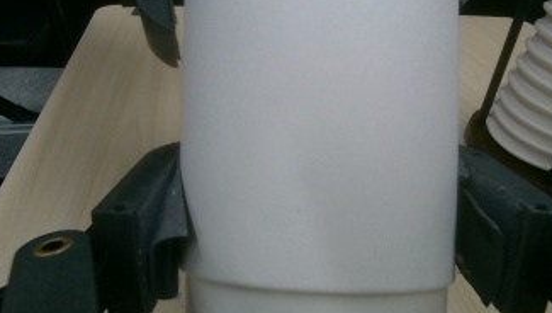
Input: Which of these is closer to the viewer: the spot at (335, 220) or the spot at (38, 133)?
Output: Going with the spot at (335, 220).
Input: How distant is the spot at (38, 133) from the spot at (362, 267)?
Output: Just about 24.7 cm.
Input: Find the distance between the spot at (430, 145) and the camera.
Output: The camera is 6.9 cm from the spot at (430, 145).
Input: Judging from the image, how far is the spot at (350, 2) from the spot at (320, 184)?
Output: 3.2 cm
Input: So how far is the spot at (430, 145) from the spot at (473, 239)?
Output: 2.6 cm or so.
